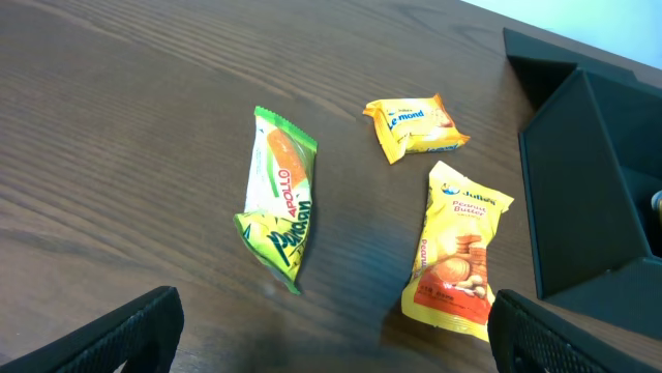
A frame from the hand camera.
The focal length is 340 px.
The sideways correction needed to align the end effector with the yellow packet at (447, 294) is 2.7 in right.
The forward offset of the yellow packet at (447, 294) from the gripper's fingertips along the tool axis is 3.1 in.
